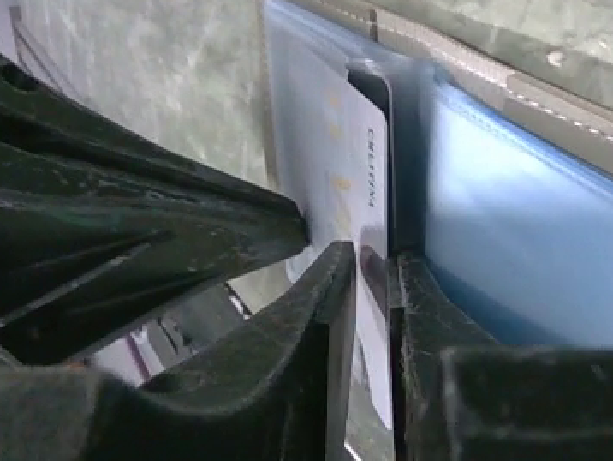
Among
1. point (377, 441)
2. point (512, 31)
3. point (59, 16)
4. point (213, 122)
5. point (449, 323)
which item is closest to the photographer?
point (449, 323)

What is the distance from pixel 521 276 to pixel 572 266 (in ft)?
0.043

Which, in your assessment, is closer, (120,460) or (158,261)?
(120,460)

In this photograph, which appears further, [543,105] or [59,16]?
[59,16]

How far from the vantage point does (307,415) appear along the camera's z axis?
84 mm

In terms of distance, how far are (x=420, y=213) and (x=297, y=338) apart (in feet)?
0.189

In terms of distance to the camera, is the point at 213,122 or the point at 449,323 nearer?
the point at 449,323

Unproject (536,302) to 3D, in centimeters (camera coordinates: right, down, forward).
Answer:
(4.0, 1.3, 11.5)

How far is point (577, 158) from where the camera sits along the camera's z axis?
0.106 m

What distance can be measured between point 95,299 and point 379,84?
0.338 ft

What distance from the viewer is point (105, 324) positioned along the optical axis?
194 mm

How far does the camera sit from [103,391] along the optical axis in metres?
0.036

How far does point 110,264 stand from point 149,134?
7.10 inches

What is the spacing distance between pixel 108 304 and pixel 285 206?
5.4 centimetres

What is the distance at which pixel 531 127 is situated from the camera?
0.113 m

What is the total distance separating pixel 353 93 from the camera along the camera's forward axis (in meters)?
0.140

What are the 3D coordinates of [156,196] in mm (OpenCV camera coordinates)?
(-36, -9, 171)

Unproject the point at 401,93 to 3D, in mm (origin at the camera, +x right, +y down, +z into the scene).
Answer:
(19, -27, 132)

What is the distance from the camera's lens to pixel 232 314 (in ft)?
1.003

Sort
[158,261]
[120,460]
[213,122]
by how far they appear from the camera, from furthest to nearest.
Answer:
1. [213,122]
2. [158,261]
3. [120,460]

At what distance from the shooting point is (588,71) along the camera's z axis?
0.104m

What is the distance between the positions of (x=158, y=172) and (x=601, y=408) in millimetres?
156

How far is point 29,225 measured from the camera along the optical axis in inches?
6.78
